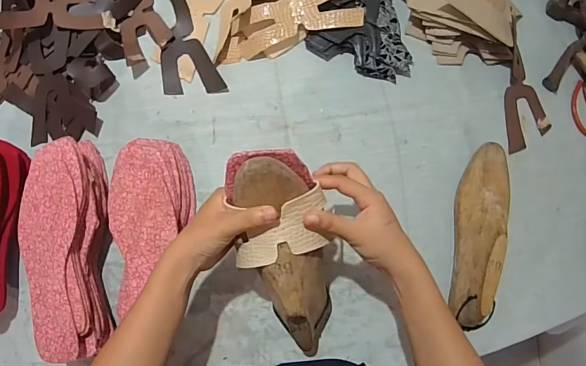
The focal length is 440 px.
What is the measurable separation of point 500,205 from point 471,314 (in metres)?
0.14

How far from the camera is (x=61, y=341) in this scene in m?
0.43

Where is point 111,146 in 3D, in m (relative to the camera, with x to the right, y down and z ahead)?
(-0.262, -0.048, 0.590)

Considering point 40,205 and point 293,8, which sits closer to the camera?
point 40,205

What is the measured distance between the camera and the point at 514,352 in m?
1.20

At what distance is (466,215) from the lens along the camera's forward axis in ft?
1.77

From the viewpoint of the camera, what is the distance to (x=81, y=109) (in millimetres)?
580

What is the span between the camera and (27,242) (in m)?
0.46

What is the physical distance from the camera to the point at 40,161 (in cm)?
48.8

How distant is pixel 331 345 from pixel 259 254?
199mm

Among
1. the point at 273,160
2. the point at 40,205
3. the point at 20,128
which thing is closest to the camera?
the point at 273,160

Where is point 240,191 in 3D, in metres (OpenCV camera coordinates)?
(-0.047, 0.008, 0.387)

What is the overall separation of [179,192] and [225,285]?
133mm

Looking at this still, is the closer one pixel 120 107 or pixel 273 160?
pixel 273 160

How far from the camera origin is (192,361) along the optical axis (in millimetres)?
511

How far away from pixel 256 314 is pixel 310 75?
0.34 m

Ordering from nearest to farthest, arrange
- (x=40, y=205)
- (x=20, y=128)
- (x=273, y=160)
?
(x=273, y=160) < (x=40, y=205) < (x=20, y=128)

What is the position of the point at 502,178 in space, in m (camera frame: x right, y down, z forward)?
(0.291, 0.001, 0.554)

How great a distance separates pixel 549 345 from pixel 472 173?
968mm

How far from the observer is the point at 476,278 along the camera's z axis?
0.50 m

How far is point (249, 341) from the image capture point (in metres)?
0.52

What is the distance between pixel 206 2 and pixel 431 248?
50.7 centimetres

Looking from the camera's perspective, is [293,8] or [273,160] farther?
[293,8]
